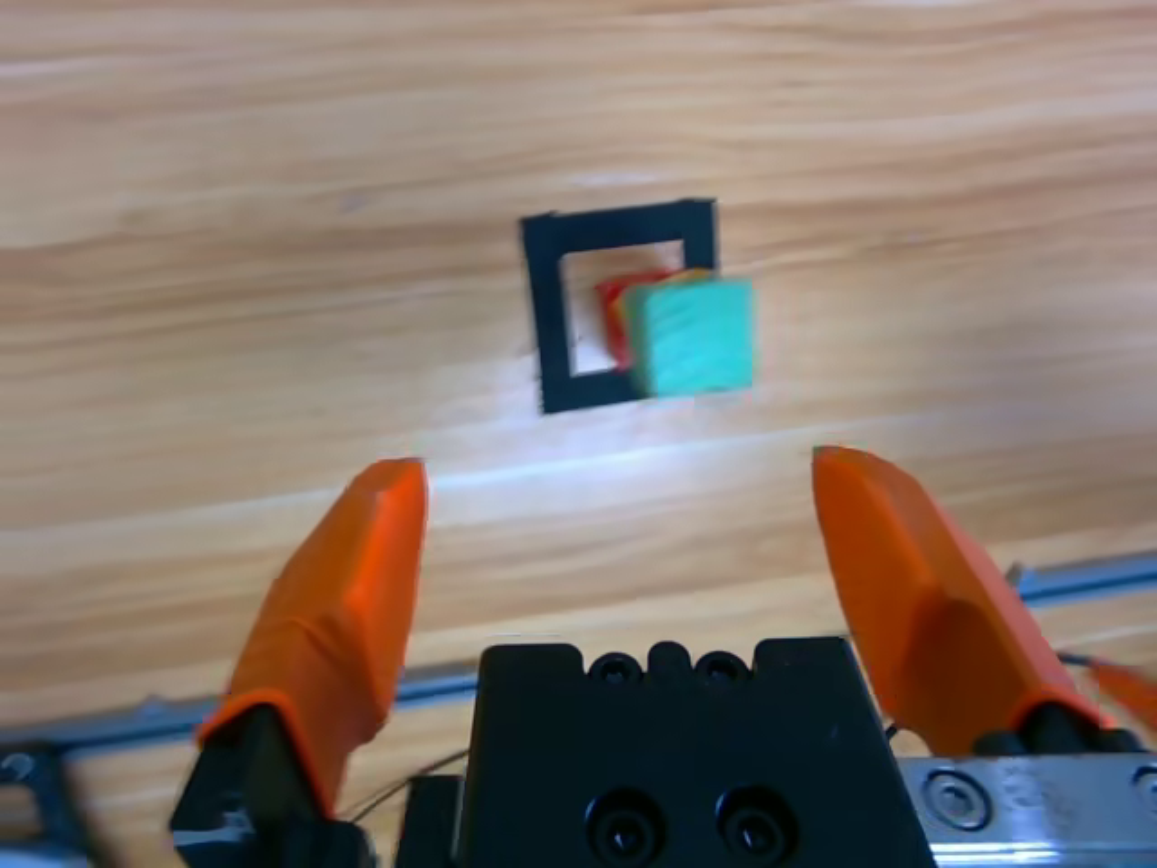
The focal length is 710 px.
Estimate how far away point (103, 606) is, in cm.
38.2
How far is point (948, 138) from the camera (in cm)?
37.1
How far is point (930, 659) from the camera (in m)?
0.10
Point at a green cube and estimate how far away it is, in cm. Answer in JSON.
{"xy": [689, 330], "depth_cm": 29.7}
